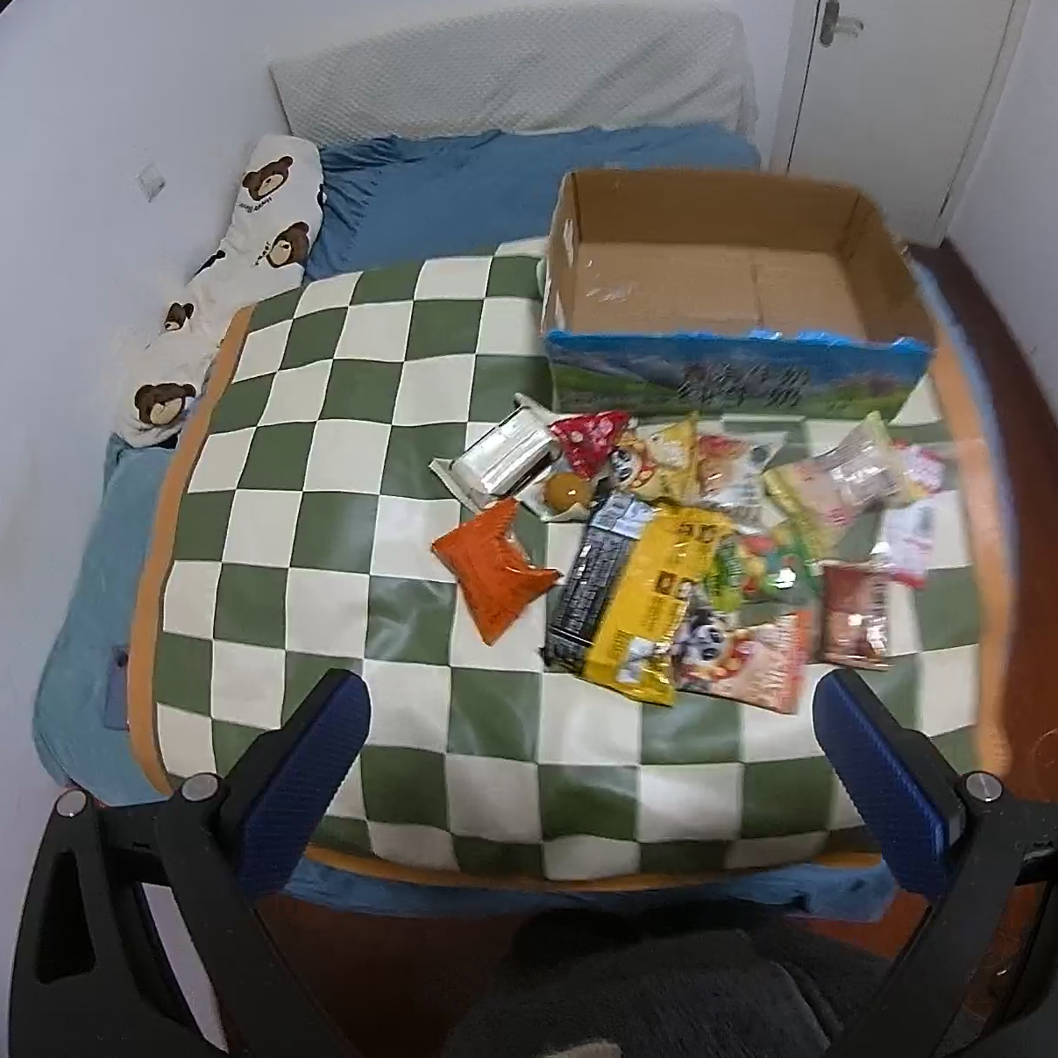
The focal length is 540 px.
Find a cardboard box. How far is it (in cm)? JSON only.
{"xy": [740, 292], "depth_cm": 50.0}
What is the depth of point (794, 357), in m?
0.372
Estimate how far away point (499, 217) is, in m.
1.061
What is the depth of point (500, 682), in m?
0.390
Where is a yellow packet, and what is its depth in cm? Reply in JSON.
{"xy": [628, 656], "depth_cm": 36.8}
